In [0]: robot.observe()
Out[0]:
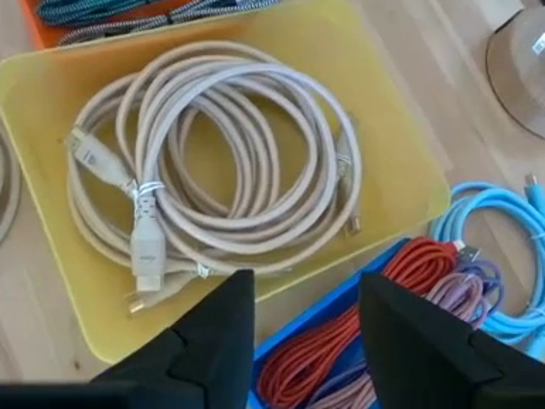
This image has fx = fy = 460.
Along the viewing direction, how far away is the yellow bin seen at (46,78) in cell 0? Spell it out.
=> Two hundred eighty-four millimetres
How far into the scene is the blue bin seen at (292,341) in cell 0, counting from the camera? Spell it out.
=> Two hundred ninety millimetres
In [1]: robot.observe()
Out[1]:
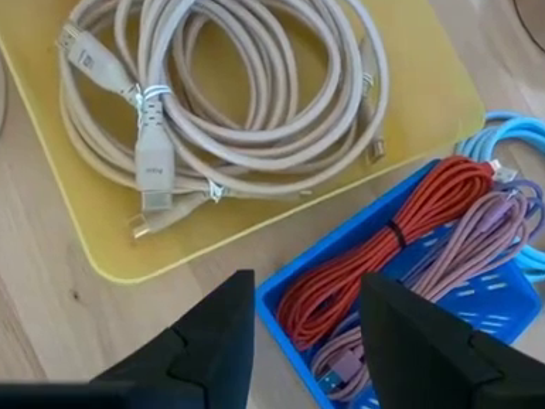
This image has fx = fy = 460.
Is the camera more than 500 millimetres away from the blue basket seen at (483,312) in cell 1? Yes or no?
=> No
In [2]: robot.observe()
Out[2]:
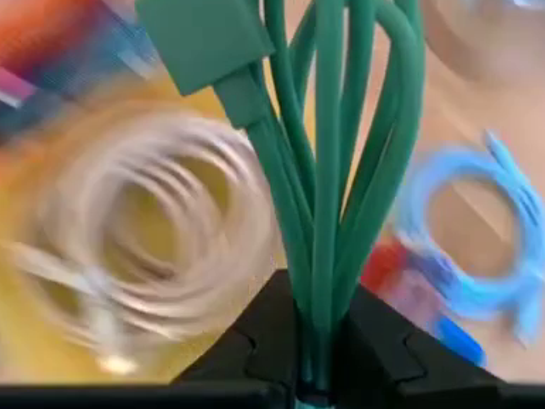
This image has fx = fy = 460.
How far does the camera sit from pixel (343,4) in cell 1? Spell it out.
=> Three hundred thirty-five millimetres
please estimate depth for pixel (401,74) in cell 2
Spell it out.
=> Eighty millimetres
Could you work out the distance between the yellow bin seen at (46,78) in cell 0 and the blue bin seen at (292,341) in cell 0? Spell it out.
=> Two hundred twenty-five millimetres
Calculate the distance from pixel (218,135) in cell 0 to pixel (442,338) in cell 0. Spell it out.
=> Three hundred four millimetres
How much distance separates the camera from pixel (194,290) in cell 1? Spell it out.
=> Two hundred seventy-six millimetres
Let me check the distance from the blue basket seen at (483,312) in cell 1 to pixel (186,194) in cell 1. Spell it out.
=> Two hundred six millimetres
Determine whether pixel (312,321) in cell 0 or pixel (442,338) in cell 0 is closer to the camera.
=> Pixel (442,338) in cell 0
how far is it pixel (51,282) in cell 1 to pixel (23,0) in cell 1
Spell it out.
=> One hundred fifty-eight millimetres
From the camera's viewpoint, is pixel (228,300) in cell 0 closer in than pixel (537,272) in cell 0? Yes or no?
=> Yes
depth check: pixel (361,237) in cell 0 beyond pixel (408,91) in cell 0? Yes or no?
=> No
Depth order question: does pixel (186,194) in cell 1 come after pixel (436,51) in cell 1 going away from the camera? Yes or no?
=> No
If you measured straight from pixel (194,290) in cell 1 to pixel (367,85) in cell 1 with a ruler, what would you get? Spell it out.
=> One hundred eighty-six millimetres
